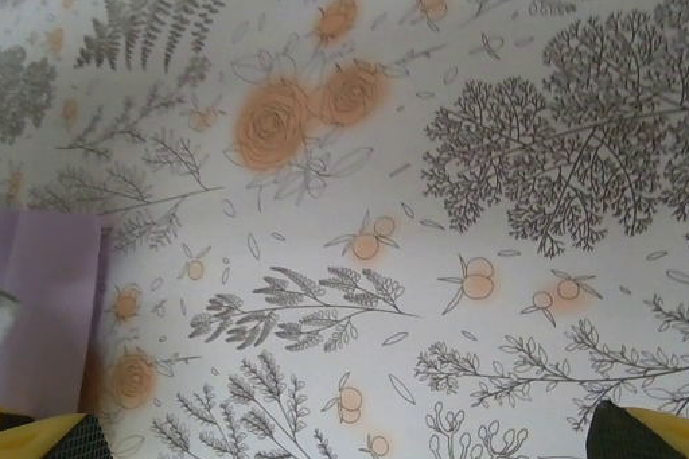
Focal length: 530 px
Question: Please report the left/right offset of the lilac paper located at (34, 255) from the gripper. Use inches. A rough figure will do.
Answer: Left: 7 inches.

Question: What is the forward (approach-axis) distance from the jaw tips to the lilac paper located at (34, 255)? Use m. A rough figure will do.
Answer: Roughly 0.20 meters.

